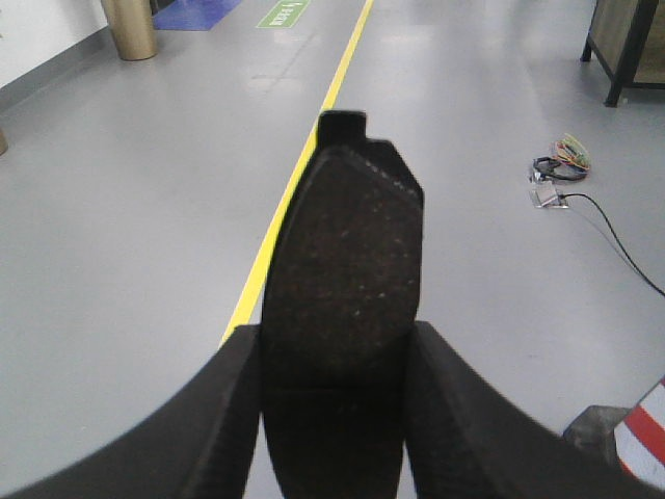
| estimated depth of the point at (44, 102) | 9.3 ft. |
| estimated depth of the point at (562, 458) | 0.2 ft. |
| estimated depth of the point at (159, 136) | 8.0 ft. |
